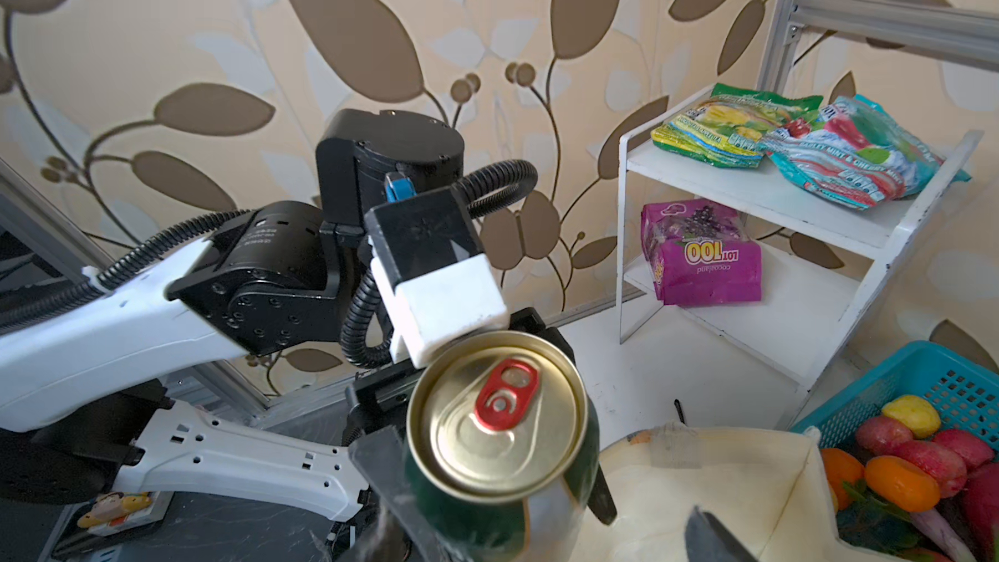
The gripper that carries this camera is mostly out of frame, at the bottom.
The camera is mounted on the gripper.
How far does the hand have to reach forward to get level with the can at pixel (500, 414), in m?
0.022 m along the approach axis.
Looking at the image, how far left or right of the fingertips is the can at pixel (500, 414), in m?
From here, 0.011 m to the left.
